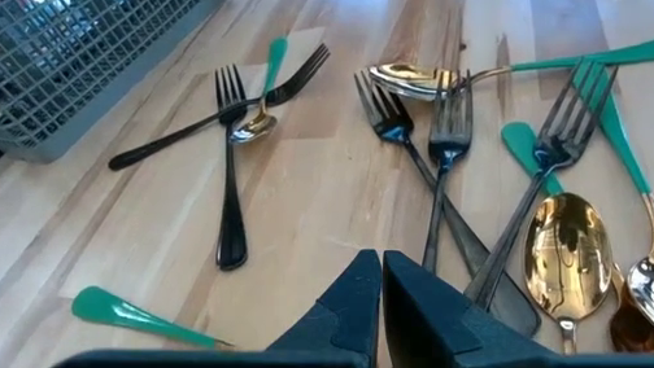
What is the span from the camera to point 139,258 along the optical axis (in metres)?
0.269

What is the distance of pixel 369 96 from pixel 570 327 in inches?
7.64

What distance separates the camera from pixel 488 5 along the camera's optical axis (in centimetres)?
35.7

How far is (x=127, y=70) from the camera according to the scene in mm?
428

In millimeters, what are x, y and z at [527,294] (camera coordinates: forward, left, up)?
(182, -89, -49)

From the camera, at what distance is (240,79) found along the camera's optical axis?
0.389 meters

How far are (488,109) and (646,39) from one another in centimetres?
11.6

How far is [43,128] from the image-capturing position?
0.366 meters

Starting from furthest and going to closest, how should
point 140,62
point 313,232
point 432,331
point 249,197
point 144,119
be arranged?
point 140,62, point 144,119, point 249,197, point 313,232, point 432,331

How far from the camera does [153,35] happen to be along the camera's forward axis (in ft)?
1.485

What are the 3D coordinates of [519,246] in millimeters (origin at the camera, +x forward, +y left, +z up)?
(200, -93, -30)

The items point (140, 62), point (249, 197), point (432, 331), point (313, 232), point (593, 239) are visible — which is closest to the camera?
point (432, 331)

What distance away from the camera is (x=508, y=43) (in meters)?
0.314

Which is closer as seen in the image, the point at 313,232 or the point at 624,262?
the point at 624,262

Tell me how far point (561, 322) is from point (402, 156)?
0.131 m

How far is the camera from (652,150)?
0.707 feet

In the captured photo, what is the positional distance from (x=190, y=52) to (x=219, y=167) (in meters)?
0.214

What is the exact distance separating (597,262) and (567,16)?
0.743 ft

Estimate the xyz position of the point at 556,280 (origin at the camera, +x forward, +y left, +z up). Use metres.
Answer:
(0.171, -0.095, -0.040)

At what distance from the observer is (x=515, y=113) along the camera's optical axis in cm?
26.2

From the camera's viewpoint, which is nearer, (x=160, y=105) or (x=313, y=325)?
(x=313, y=325)

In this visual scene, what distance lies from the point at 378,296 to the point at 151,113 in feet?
1.212

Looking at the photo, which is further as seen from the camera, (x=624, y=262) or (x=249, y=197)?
(x=249, y=197)
